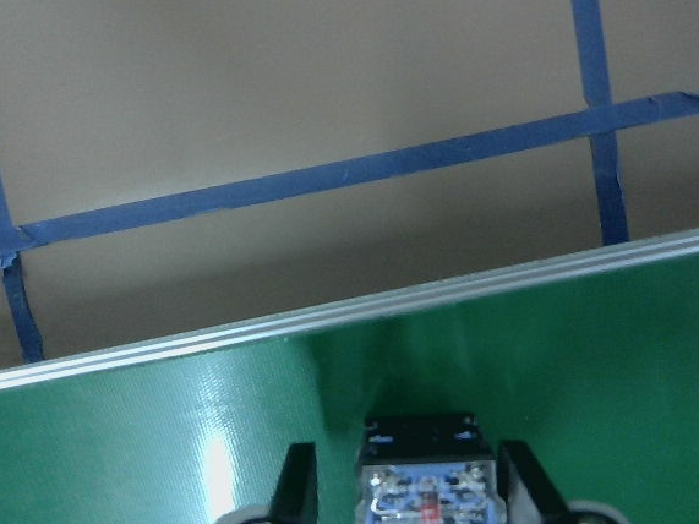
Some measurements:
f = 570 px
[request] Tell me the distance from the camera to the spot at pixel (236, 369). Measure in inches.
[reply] 6.6 inches
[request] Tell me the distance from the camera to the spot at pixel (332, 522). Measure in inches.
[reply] 6.8 inches
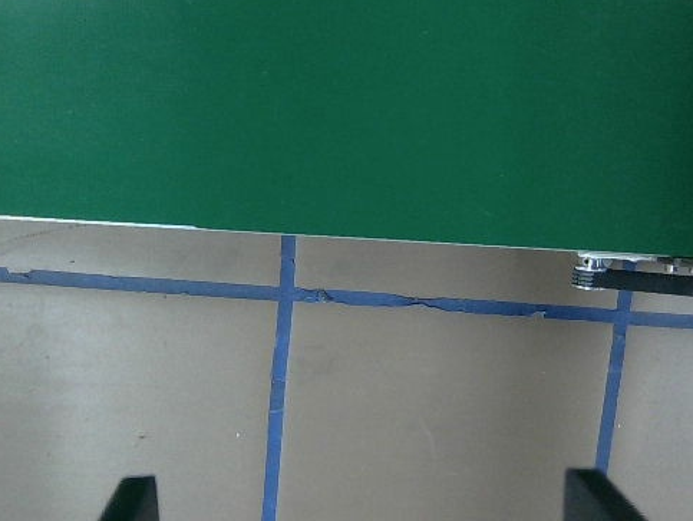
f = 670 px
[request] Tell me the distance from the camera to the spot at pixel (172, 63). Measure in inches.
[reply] 14.5 inches
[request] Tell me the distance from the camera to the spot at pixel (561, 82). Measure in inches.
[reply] 15.3 inches
